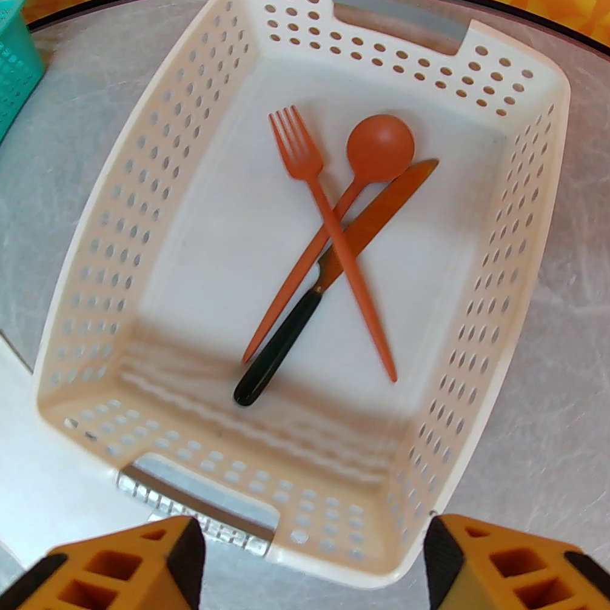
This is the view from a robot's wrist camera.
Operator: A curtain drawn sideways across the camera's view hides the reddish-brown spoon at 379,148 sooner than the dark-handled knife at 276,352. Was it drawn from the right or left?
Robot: Right
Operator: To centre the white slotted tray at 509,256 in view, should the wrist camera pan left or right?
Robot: Right
